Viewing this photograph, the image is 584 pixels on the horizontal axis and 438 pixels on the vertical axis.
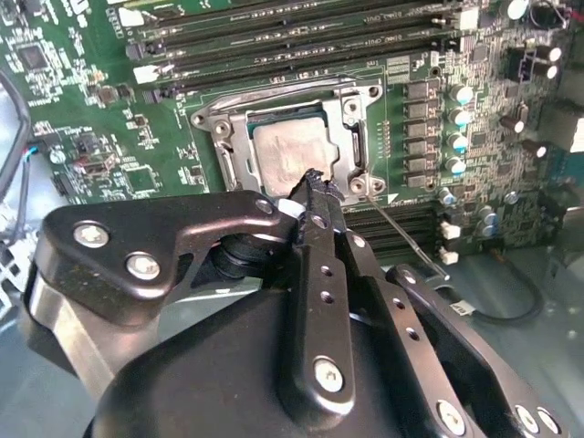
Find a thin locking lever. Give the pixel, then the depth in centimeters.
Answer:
(401, 233), 23.2 centimeters

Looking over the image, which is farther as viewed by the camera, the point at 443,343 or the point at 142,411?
the point at 443,343

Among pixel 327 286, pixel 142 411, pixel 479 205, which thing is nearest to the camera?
pixel 142 411

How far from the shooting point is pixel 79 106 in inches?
7.60

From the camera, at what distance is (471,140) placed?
203 millimetres

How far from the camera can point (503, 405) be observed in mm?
78

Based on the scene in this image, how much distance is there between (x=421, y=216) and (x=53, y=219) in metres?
0.203

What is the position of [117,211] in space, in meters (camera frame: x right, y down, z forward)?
(-0.037, -0.001, 0.078)

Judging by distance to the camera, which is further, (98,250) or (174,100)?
(174,100)

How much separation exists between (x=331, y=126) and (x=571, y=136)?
11.7 centimetres

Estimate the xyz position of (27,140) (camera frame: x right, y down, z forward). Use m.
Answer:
(-0.134, -0.040, 0.183)

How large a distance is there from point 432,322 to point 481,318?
126mm

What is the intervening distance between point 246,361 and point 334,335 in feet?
0.059

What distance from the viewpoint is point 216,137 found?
19.6 centimetres

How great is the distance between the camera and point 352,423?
0.063 m

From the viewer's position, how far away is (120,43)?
0.177 meters

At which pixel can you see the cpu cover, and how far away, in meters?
(339,147), 0.197 meters

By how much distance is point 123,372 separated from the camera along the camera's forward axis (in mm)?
55

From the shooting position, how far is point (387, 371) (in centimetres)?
7.6
